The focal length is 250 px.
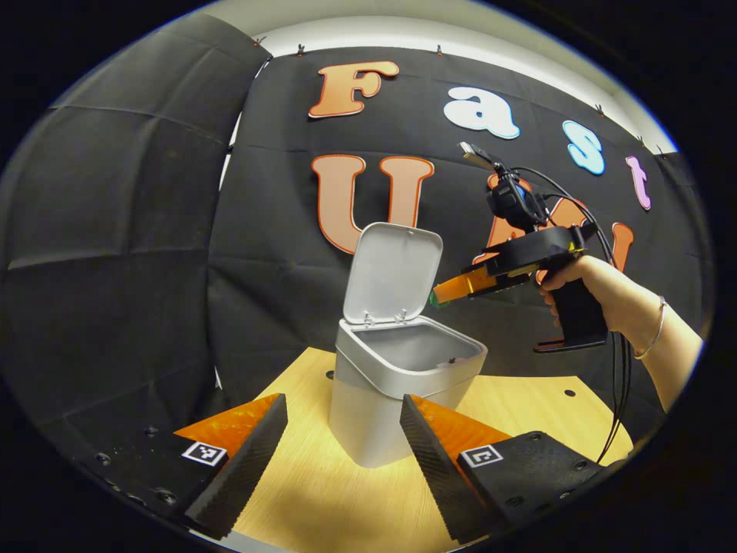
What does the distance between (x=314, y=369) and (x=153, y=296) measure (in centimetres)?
54.8

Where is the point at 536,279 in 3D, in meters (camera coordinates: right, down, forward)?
(0.495, 0.004, 0.604)

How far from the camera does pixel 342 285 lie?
2.346 ft

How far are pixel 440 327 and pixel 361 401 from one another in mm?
239

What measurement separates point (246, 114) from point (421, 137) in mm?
560

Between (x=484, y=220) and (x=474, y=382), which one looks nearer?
(x=484, y=220)

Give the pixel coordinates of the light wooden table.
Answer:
(536, 407)

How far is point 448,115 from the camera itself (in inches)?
21.27

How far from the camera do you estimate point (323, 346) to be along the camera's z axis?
0.821m

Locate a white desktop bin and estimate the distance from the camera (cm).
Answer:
[376,407], 31.3 cm

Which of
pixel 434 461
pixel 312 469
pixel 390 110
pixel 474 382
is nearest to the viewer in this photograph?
pixel 434 461

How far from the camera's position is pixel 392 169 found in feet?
1.851

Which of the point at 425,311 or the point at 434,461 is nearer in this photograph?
the point at 434,461

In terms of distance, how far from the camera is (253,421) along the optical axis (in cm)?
9.4

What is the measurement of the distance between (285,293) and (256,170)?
1.442 ft

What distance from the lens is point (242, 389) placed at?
791 mm

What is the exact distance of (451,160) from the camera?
566mm

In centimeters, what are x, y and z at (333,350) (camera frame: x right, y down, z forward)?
(-12.1, 29.9, 83.3)

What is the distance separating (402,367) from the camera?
558mm
